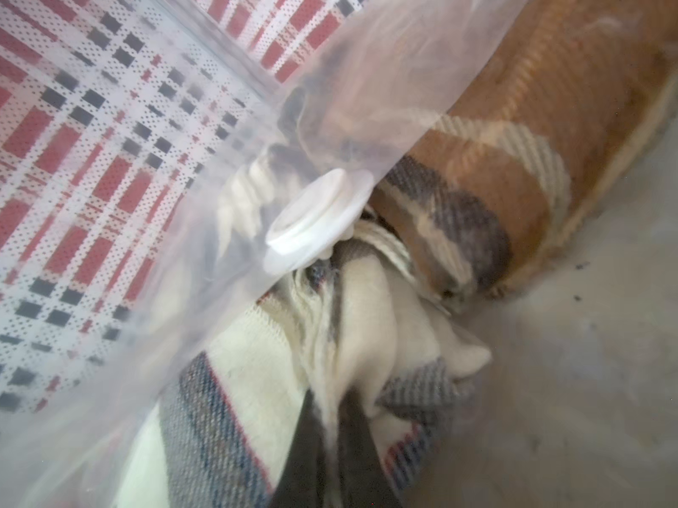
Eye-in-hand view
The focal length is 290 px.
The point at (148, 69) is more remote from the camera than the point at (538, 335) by 346mm.
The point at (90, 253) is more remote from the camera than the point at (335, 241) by 306mm.
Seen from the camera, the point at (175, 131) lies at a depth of 476mm.
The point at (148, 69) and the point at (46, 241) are 290mm apart.
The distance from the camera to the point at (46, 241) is 378mm.
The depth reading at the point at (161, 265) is 449mm.
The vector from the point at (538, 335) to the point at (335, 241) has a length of 75mm.
